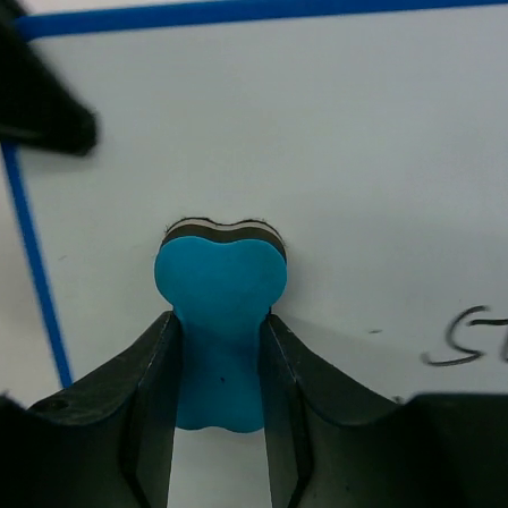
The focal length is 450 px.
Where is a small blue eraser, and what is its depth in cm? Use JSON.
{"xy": [221, 280], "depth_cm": 13.1}
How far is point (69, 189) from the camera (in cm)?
14.5
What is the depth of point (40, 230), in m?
0.151
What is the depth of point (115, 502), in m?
0.065
